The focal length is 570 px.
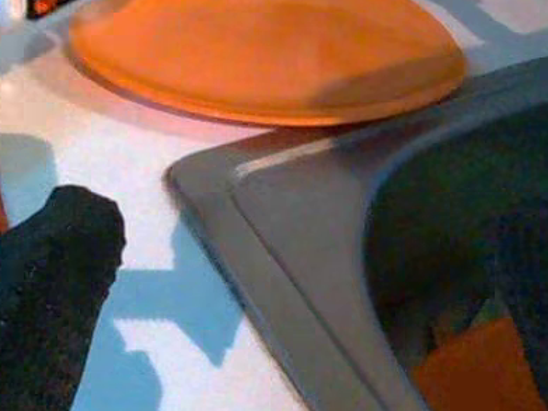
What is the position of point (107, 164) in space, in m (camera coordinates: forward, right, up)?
(0.261, -0.079, 0.019)

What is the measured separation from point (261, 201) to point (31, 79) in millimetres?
167

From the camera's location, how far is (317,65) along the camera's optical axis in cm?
32.6

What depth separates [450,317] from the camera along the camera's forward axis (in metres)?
0.379

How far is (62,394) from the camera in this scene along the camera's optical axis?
8.0 cm

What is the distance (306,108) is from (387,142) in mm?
45

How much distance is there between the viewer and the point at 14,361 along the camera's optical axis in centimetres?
6.7

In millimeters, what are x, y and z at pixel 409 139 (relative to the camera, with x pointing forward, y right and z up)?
(287, 68, 34)

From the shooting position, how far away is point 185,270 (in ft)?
0.710

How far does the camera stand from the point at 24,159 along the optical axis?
0.866 ft

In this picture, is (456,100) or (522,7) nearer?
(456,100)

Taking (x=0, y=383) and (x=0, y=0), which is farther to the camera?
(x=0, y=0)

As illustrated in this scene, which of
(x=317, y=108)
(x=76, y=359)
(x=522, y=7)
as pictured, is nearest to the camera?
(x=76, y=359)

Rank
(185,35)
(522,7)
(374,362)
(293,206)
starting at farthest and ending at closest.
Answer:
(522,7), (185,35), (293,206), (374,362)

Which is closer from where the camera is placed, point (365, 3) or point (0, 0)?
point (0, 0)

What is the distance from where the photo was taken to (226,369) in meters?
0.187

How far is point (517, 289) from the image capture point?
0.310 feet

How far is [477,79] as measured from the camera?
0.331 metres

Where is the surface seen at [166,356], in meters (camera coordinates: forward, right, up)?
(0.190, -0.037, -0.050)

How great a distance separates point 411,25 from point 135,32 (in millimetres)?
175

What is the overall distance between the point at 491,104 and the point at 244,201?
0.162m

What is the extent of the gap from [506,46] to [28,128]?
29.6 cm

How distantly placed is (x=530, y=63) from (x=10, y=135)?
0.305 meters
